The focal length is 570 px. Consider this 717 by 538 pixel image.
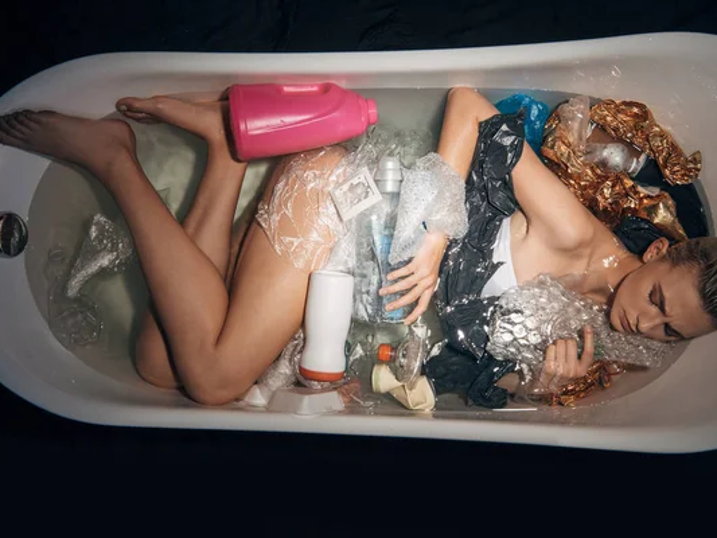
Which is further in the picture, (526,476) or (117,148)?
(526,476)

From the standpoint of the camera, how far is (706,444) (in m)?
1.00

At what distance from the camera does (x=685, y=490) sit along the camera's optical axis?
1.40 metres

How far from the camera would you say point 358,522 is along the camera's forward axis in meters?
1.39

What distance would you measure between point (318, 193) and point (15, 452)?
107 centimetres

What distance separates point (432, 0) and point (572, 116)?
1.82ft

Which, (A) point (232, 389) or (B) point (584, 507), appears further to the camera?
(B) point (584, 507)

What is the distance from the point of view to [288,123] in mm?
1014

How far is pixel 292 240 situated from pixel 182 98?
0.39 metres

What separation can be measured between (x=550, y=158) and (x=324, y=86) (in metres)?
0.47

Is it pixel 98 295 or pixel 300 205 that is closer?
pixel 300 205

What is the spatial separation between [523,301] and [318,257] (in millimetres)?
411

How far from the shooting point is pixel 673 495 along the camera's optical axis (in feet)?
4.59

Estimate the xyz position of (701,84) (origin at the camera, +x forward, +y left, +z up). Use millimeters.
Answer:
(1096, -670, 361)

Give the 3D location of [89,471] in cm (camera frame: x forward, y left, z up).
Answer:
(144, 68, -51)

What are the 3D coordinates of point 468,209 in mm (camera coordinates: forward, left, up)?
(1109, -217, 117)

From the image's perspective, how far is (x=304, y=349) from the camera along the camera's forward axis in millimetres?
1059

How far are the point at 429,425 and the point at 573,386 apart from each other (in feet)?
1.12

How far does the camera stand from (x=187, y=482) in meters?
1.43

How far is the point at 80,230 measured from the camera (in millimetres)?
1234

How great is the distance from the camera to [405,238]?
1.06 m
